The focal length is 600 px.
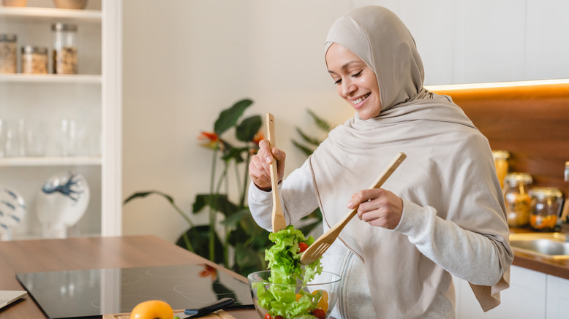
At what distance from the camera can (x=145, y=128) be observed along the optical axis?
3.40 m

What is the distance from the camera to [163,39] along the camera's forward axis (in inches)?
134

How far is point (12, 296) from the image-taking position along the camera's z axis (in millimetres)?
1373

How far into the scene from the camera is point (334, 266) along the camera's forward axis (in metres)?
1.36

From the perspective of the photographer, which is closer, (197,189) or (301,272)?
(301,272)

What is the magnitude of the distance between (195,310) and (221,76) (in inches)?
98.0

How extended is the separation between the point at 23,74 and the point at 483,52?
85.6 inches

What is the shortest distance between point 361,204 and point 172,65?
8.35 feet

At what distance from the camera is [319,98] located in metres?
3.87

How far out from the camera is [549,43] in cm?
243

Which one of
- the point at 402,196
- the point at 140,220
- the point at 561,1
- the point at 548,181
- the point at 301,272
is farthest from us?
the point at 140,220

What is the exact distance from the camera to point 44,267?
5.70ft

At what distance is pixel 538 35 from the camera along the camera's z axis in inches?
97.9

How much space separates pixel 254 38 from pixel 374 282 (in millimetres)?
2597

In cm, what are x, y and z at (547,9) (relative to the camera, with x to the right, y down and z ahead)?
(106, -61, 244)

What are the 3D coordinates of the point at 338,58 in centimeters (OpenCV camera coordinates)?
(12, -23, 137)

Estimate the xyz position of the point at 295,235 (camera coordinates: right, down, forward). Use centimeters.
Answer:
(2, 14, 111)

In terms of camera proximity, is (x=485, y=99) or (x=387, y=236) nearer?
(x=387, y=236)

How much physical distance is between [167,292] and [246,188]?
2.19 metres

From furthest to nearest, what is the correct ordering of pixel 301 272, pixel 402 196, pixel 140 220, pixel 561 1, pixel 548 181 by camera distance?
pixel 140 220 > pixel 548 181 > pixel 561 1 > pixel 402 196 > pixel 301 272

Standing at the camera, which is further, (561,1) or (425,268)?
(561,1)

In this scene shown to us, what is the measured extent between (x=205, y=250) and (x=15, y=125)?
1.24 meters

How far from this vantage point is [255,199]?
4.72 ft
